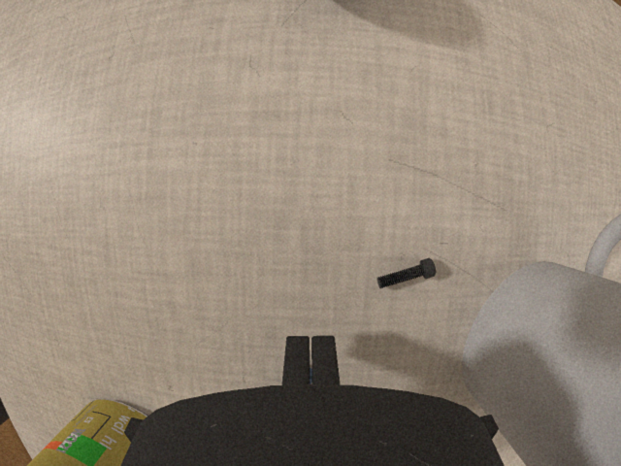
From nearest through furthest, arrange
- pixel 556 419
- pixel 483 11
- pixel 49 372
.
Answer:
pixel 556 419 → pixel 483 11 → pixel 49 372

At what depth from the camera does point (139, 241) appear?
113 mm

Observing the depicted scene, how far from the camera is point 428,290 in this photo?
0.116 metres

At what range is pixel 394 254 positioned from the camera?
114mm

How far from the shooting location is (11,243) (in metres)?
0.113

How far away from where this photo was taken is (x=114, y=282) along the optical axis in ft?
0.379

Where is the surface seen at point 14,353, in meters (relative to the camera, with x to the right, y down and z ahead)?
(-0.206, 0.084, 0.122)

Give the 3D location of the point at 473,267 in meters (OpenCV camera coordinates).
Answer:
(0.070, 0.015, 0.115)

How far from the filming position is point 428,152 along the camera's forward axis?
110mm

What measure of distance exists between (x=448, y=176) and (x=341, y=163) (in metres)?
0.045

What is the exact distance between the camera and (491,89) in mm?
106

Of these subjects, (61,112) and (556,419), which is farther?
(61,112)

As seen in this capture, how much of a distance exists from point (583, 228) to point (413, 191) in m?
0.107

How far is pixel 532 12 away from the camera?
10.0cm

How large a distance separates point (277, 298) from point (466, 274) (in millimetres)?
80

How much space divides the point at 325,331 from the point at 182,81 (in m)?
0.120

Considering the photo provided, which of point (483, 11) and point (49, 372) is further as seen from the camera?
point (49, 372)
